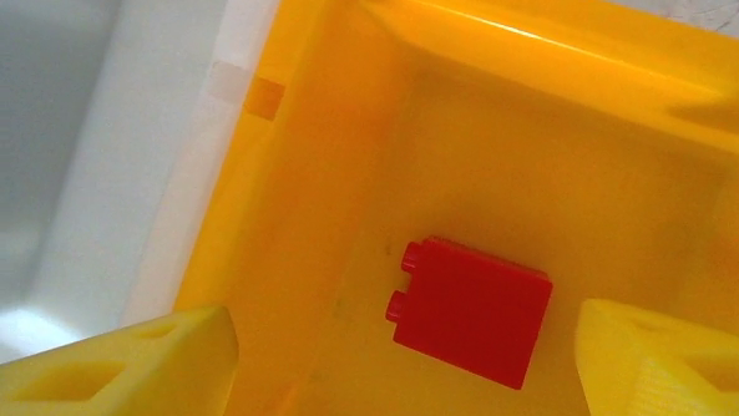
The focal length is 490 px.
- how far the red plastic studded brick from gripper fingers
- 54mm
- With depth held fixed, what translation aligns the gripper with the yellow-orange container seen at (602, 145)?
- right by 62mm / up by 6mm
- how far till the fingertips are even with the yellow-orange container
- 66mm
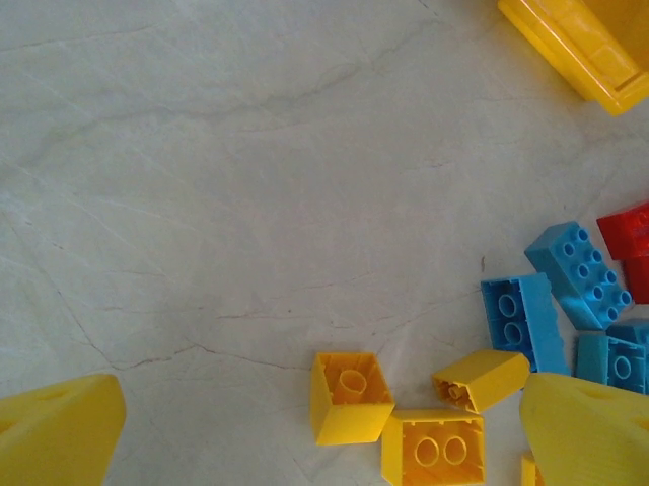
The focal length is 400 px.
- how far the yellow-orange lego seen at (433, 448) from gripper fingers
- 131mm
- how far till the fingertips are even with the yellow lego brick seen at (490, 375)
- 80mm
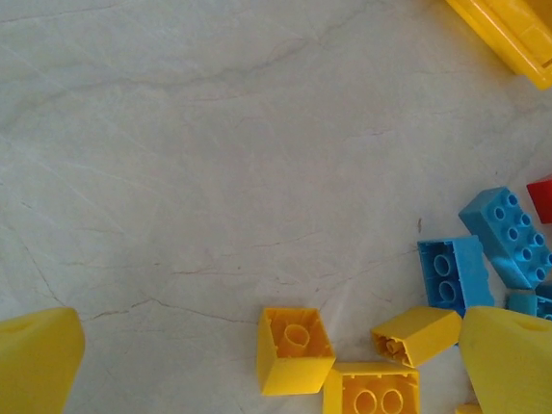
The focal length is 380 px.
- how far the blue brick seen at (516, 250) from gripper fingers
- 221mm
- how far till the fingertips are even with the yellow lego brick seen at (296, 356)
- 63mm
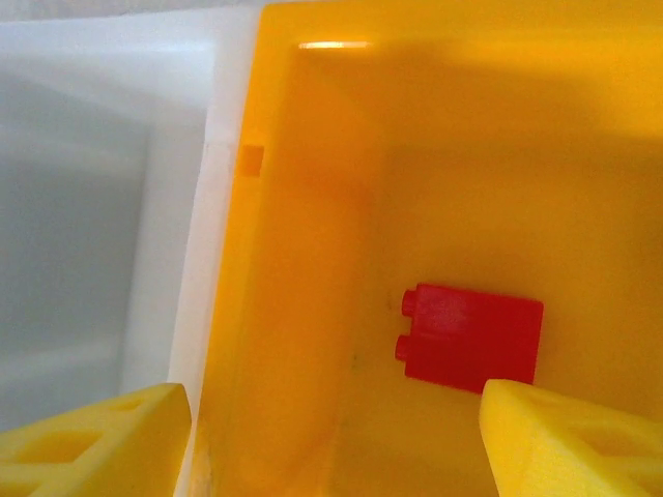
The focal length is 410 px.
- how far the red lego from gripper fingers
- 58mm
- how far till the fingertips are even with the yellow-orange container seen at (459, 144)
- 72mm
